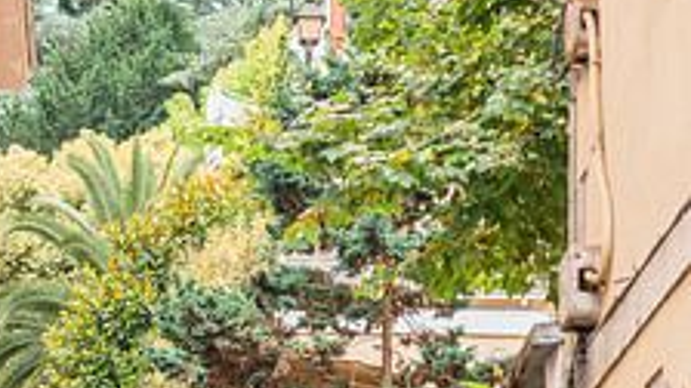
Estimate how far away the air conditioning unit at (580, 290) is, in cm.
1168.0
